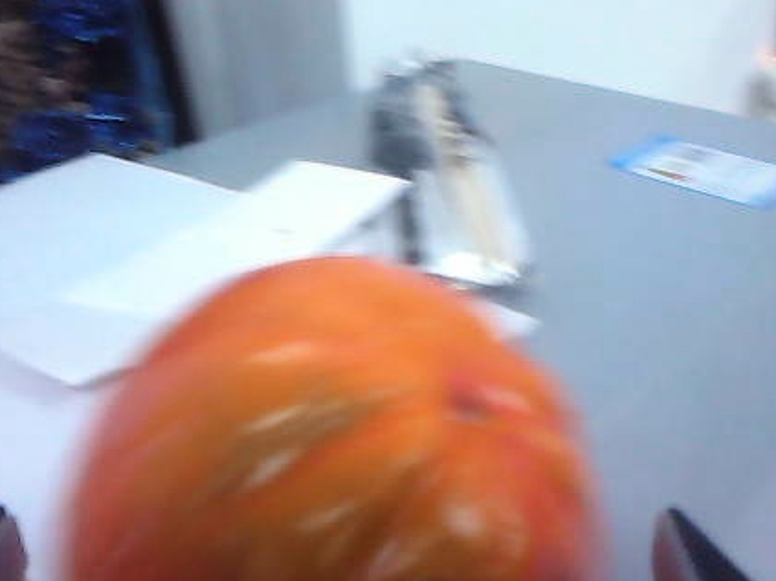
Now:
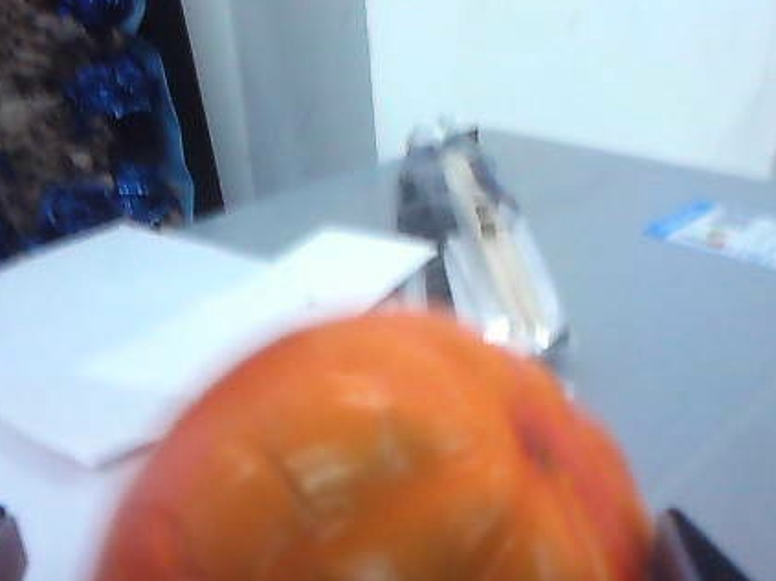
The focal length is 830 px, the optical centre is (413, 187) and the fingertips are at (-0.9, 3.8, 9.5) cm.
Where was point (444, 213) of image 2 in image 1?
[417, 145]
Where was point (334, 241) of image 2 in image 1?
[308, 172]
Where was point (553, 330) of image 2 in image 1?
[521, 260]
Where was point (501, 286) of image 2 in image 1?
[472, 217]
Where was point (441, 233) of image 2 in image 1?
[415, 164]
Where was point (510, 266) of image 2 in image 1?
[481, 198]
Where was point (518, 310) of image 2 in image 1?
[488, 241]
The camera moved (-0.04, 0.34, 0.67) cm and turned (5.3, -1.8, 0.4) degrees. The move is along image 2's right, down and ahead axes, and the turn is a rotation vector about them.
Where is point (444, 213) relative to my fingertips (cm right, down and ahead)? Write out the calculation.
Same point in image 1: (417, 145)
Lens distortion: small
Corrected for the turn = (417, 145) rotated by (-5.3, 1.8, -0.4) degrees = (443, 222)
Disparity in y = 222 - 213 = 9 px, too small to triangulate
Estimated depth ≈ 34.0 cm
Right of the camera = (x - centre x) * depth / focal length = (444 - 413) * 34.0 / 830 = 1.3 cm
Down from the camera = (y - centre y) * depth / focal length = (213 - 187) * 34.0 / 830 = 1.1 cm
From the fingertips = (right, down, depth) - fingertips = (1.3, 1.1, 34.0) - (-0.9, 3.8, 9.5) = (2.2, -2.7, 24.5) cm
Would closing now pinch that exact spot? no
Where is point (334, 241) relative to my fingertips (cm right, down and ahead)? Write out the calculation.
Same point in image 1: (308, 172)
Lens distortion: small
Corrected for the turn = (308, 172) rotated by (-5.3, 1.8, -0.4) degrees = (334, 249)
Disparity in y = 249 - 241 = 8 px, too small to triangulate
Estimated depth ≈ 31.8 cm
Right of the camera = (x - centre x) * depth / focal length = (334 - 413) * 31.8 / 830 = -3.0 cm
Down from the camera = (y - centre y) * depth / focal length = (241 - 187) * 31.8 / 830 = 2.1 cm
From the fingertips = (right, down, depth) - fingertips = (-3.0, 2.1, 31.8) - (-0.9, 3.8, 9.5) = (-2.1, -1.7, 22.3) cm
Would closing now pinch that exact spot? no
